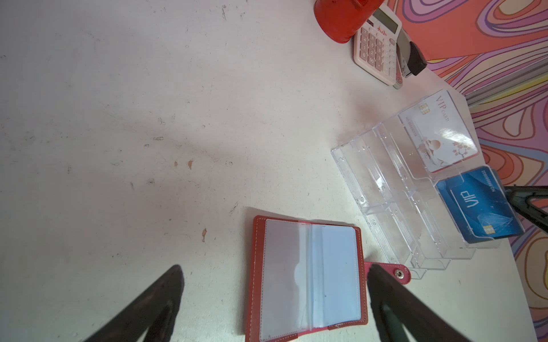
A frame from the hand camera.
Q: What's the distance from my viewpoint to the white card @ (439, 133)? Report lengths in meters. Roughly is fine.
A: 0.25 m.
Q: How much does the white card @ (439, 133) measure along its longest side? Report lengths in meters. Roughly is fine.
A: 0.09 m.
